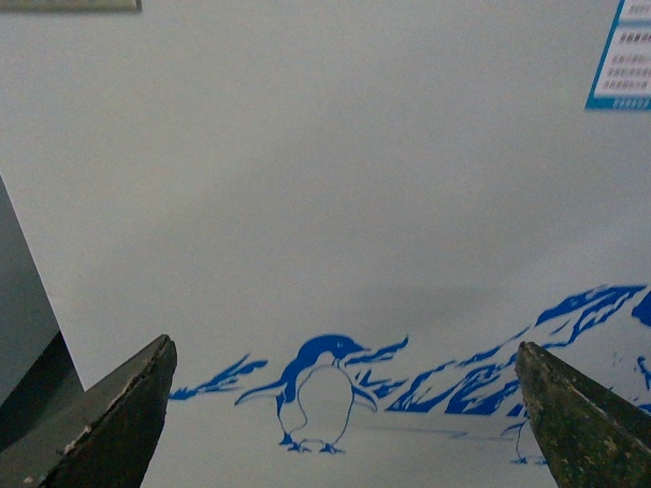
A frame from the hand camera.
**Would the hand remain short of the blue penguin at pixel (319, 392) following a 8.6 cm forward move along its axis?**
Yes

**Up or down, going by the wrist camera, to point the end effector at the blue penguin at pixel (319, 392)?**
Down

